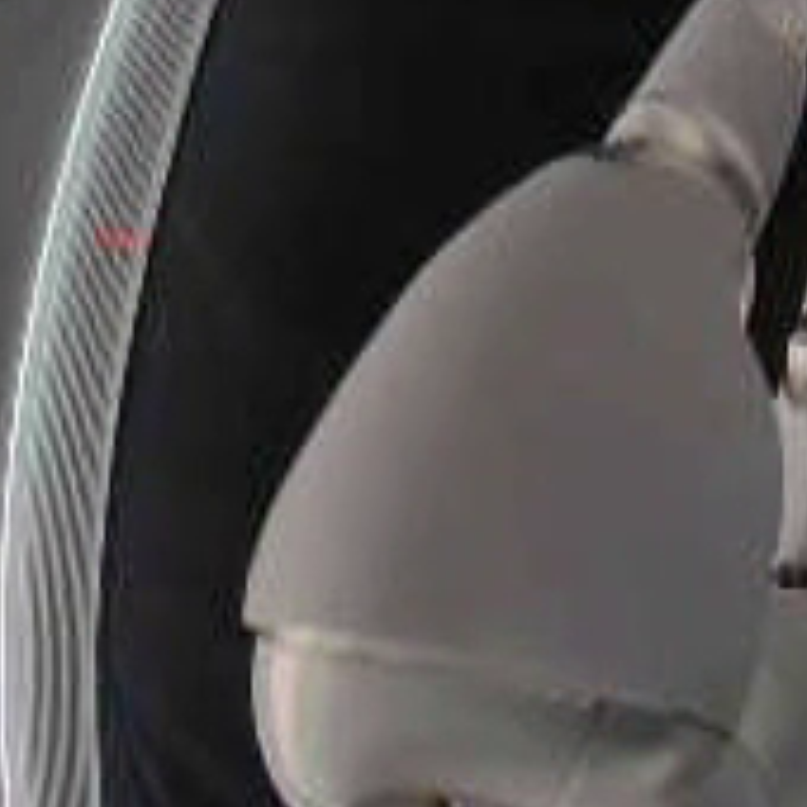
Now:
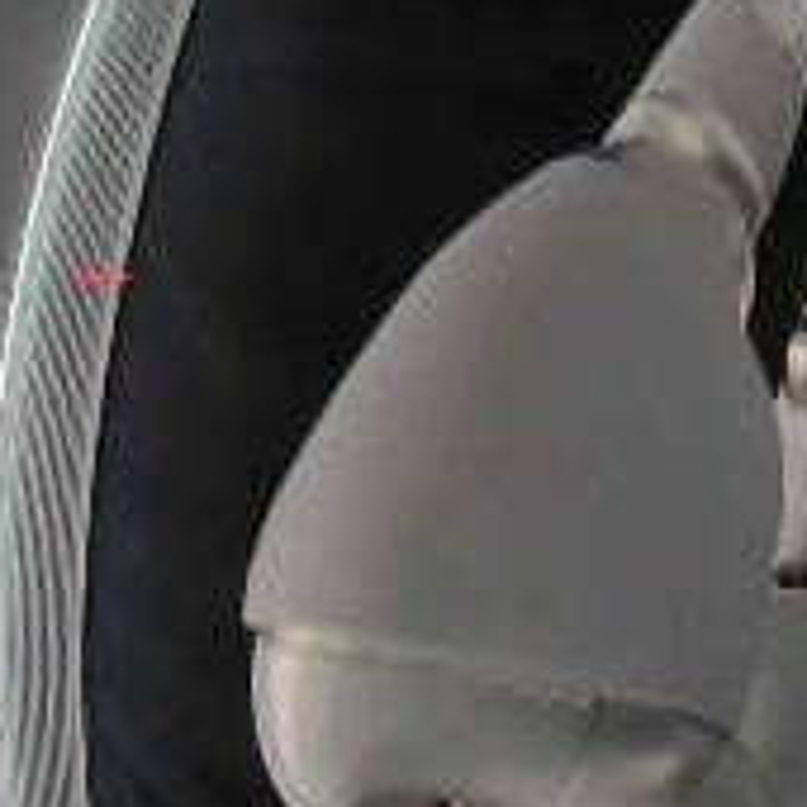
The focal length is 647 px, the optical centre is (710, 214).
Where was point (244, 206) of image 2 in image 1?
[274, 175]
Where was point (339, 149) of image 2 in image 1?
[371, 123]
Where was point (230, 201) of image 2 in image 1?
[260, 169]
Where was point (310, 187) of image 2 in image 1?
[341, 159]
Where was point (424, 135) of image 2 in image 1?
[456, 113]
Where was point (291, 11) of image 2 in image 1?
out of view
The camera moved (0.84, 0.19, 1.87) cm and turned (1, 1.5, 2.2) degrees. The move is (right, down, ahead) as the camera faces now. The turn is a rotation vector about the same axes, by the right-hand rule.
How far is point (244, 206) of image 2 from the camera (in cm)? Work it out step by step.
Match in image 1: (274, 175)
Lens distortion: too large to triangulate
Estimated depth ≈ 84.3 cm
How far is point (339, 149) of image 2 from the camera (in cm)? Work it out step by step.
Match in image 1: (371, 123)
Lens distortion: too large to triangulate
Estimated depth ≈ 79.6 cm
